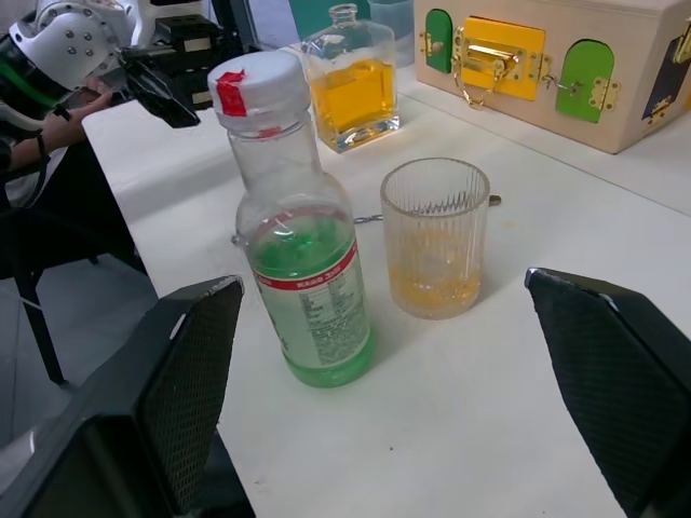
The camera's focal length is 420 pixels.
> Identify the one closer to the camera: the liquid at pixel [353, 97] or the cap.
The cap.
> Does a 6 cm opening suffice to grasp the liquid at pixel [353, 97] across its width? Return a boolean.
False
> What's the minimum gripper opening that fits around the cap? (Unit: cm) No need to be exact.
4 cm.
